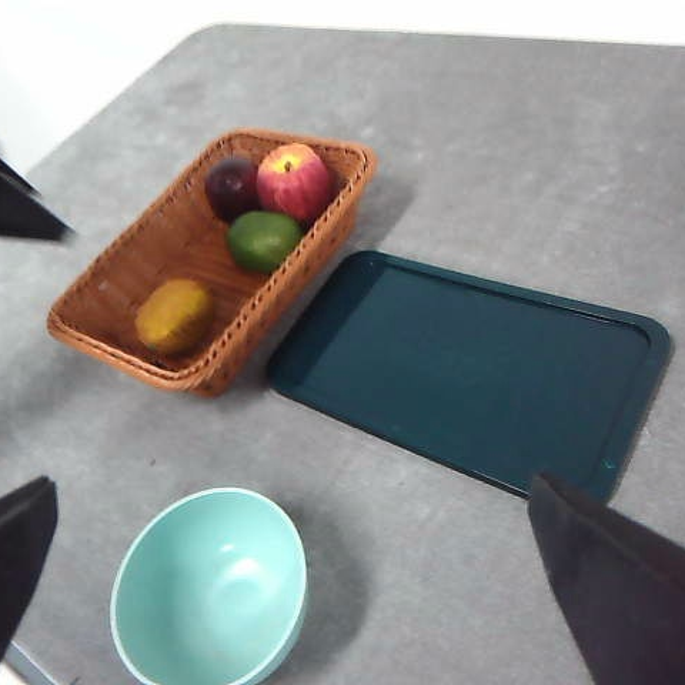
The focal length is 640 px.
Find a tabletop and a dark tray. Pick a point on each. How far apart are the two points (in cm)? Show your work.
Tabletop: at (511, 129), depth ≈ 64.2 cm
Dark tray: at (475, 363), depth ≈ 48.0 cm
Difference across the image ≈ 24.1 cm
Depth difference = 64.2 - 48.0 = 16.2 cm
Straight-line distance = √(difference across the image² + depth difference²) = √(24.1² + 16.2²) = 29.0 cm
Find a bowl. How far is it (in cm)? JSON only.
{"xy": [209, 585], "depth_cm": 42.6}
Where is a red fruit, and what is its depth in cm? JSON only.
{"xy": [294, 179], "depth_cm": 56.5}
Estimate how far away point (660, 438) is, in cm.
41.1
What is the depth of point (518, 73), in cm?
69.6
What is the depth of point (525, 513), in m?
0.405
